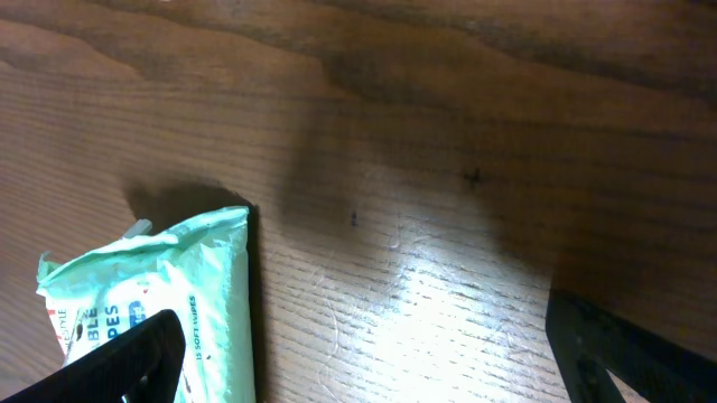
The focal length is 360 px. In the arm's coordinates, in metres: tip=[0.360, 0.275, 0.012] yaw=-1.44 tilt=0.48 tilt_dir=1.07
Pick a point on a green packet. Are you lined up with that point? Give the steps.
Green packet: pixel (177, 270)
Spot straight below the gripper: (383, 298)
Error right in the picture ≈ -0.060 m
Error up in the picture ≈ 0.009 m
Picture right, in the arm's axes = (cos(yaw), sin(yaw)) = (cos(-1.44), sin(-1.44)) = (0.130, -0.991)
Picture up, in the arm's axes = (-sin(yaw), cos(yaw)) = (0.991, 0.130)
Move = error right × picture right + error up × picture up = -0.060 × (0.130, -0.991) + 0.009 × (0.991, 0.130) = (0.001, 0.061) m
Goal = tip + move = (0.360, 0.275) + (0.001, 0.061) = (0.361, 0.336) m
Length of the move = √(0.001² + 0.061²) = 0.061 m
Lined up (within 0.02 m)? 0.061 ≥ 0.02, so no
